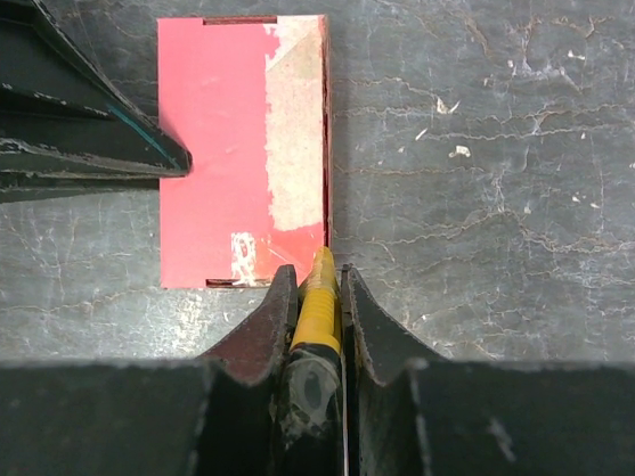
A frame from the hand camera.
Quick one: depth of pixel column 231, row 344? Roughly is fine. approximately 9 cm
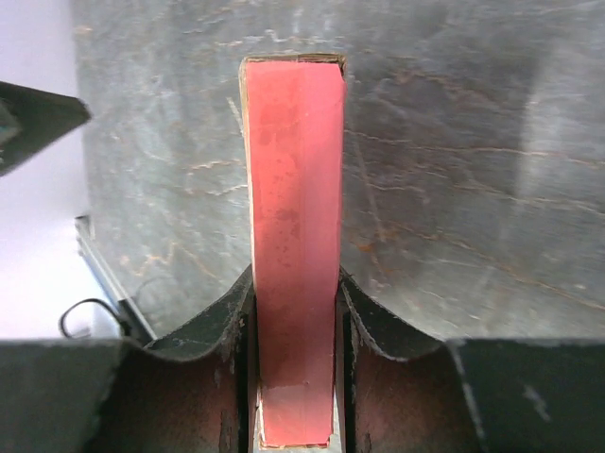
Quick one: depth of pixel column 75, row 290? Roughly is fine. approximately 73 cm
